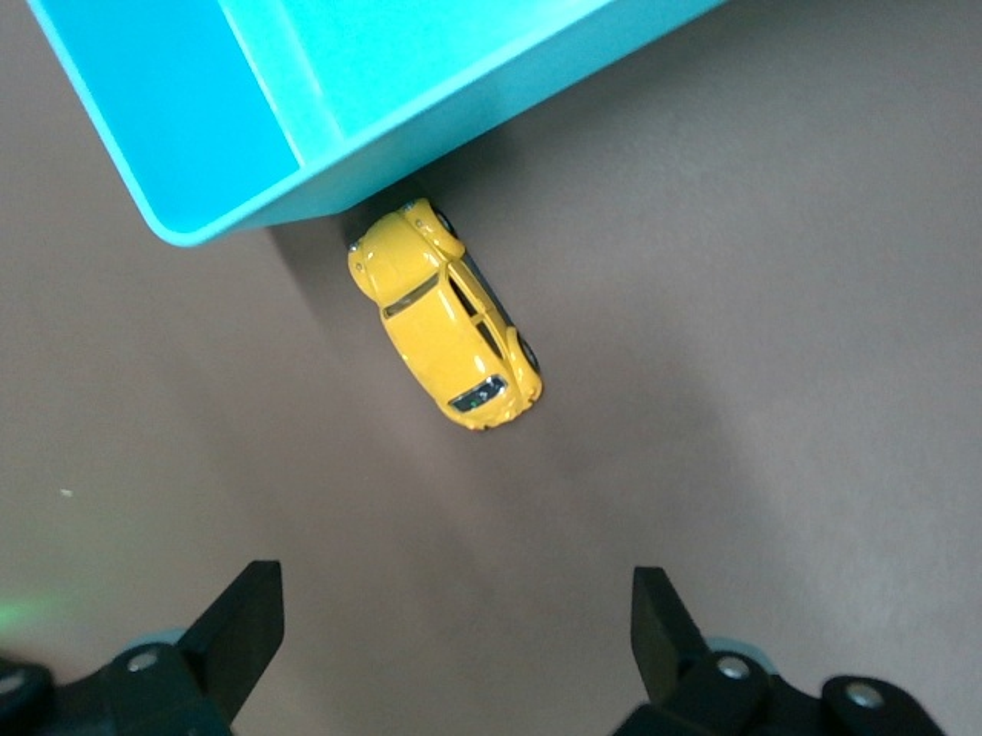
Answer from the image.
Tell me if the car is wider than 4 in. Answer in JSON. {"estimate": false}
What is the length of the car at its widest or tallest, whichever is longer (inches)? Answer in JSON. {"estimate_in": 4.1}
the depth at the car (inches)? Answer in JSON. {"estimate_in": 9.7}
